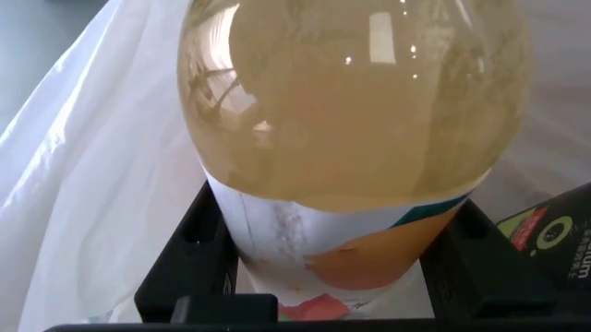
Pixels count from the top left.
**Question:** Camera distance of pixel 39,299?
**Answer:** 15cm

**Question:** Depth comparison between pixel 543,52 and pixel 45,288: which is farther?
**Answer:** pixel 543,52

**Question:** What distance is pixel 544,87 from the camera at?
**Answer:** 17cm

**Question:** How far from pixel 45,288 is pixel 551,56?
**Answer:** 31cm

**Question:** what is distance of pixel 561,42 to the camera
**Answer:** 18cm

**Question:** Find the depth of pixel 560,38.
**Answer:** 18cm

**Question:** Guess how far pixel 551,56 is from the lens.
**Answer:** 18cm

